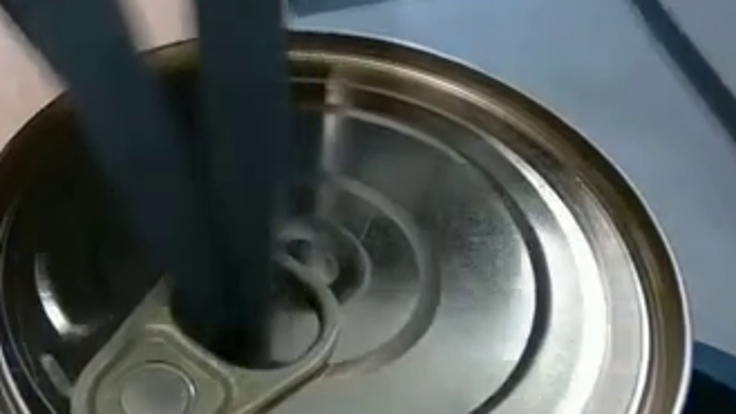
Depth reading at the spot at pixel (222, 90) (cm)? -> Approximately 7.8 centimetres.
please estimate depth for the spot at pixel (30, 77)
Give it in cm. -> Roughly 22.6 centimetres.
How far is the spot at pixel (70, 253) from the spot at pixel (222, 90) (cm)? -> That's roughly 3.1 centimetres.
Could you figure out which of the spot at pixel (280, 377) and the spot at pixel (629, 12) is farther away? -> Probably the spot at pixel (629, 12).
Please estimate how far the spot at pixel (280, 377) lies from the spot at pixel (421, 204). Give it in cm. -> Around 3.3 centimetres.
Tell me the distance between the camera and the spot at pixel (421, 204). Give it in cm. -> 10.2 centimetres, roughly.
How far away does the spot at pixel (450, 343) sit from the point where this was shot (cm)? -> 9.1 centimetres.
